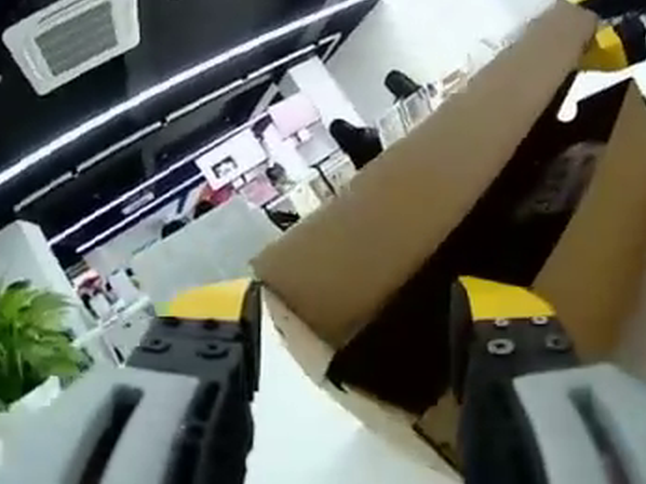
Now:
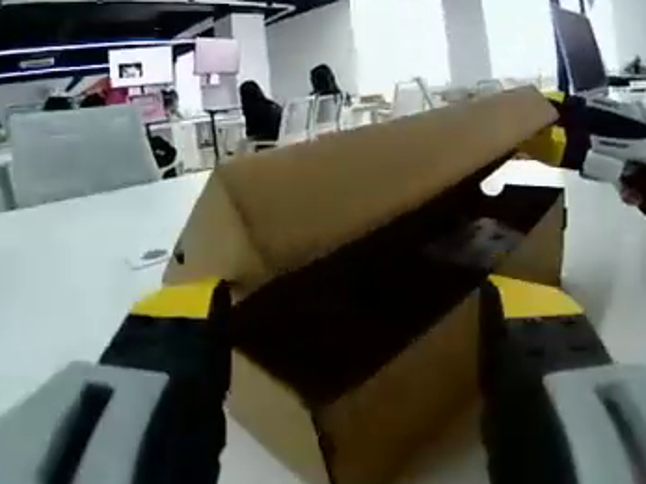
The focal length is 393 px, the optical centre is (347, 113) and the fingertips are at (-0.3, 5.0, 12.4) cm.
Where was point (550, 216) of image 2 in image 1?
[626, 113]
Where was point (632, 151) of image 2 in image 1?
out of view
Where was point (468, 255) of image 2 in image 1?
[563, 196]
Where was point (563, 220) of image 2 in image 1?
out of view
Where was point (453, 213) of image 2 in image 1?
[531, 164]
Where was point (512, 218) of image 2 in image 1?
[596, 133]
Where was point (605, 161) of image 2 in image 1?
out of view
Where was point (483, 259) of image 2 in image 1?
[575, 193]
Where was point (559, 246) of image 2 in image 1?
out of view
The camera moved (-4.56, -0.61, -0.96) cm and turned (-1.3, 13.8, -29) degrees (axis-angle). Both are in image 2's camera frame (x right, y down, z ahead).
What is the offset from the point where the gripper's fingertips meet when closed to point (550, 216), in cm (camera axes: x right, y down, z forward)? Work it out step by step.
In image 1: (626, 113)
Lens distortion: too large to triangulate
Depth ≈ 27.2 cm
Right of the camera ≈ 15.9 cm
Down from the camera ≈ 8.1 cm
From the fingertips = (right, down, depth) − fingertips = (15.9, 8.1, 27.2) − (-0.3, 5.0, 12.4) = (16.2, 3.1, 14.8) cm
Would closing now pinch that exact spot? no
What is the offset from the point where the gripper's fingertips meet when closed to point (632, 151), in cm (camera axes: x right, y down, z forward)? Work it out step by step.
In image 1: out of view, so can't triangulate
Depth ≈ 24.6 cm
Right of the camera ≈ 22.1 cm
Down from the camera ≈ 3.0 cm
From the fingertips = (right, down, depth) − fingertips = (22.1, 3.0, 24.6) − (-0.3, 5.0, 12.4) = (22.4, -2.0, 12.2) cm
Would closing now pinch that exact spot? no
